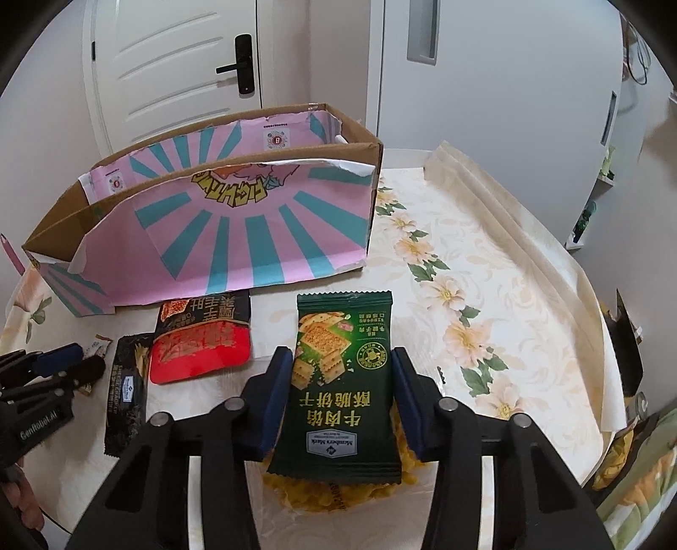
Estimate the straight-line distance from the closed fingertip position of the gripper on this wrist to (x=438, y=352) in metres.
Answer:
0.069

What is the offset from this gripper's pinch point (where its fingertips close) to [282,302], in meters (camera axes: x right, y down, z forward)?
(-0.041, -0.027, 0.053)

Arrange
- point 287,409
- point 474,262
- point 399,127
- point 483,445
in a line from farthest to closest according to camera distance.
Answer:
point 399,127, point 474,262, point 287,409, point 483,445

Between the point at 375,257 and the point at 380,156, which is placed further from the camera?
the point at 375,257

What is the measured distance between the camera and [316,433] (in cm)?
9.3

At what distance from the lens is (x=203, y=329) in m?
0.145

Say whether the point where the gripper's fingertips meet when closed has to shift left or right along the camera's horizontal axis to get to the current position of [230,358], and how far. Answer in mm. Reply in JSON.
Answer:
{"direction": "left", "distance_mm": 62}

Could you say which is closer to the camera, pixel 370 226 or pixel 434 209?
pixel 370 226

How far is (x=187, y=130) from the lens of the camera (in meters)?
0.213

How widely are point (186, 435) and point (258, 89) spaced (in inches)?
43.92

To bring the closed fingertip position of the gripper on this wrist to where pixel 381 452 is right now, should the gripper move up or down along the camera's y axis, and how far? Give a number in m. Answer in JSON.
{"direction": "down", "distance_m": 0.026}

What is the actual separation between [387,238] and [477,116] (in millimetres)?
302

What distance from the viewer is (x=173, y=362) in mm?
132

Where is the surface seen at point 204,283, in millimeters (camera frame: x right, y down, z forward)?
(-99, -4, 174)

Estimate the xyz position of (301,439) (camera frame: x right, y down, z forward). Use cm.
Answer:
(-1.5, 6.1, 9.2)

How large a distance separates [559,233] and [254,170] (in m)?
0.895

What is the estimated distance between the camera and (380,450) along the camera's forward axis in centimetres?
8.5

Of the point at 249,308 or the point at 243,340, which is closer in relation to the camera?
the point at 243,340

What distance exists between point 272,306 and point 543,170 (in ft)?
2.058

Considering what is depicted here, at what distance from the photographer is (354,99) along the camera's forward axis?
0.321 metres

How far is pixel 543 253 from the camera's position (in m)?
0.181

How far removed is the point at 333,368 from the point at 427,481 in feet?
0.265

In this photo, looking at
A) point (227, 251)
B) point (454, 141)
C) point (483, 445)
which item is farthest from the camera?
point (454, 141)

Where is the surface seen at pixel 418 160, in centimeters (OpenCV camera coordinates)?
(11.2, -18.1, 32.1)

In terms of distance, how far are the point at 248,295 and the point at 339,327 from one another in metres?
0.084

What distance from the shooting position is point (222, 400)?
0.132 m

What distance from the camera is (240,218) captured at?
14.4 centimetres
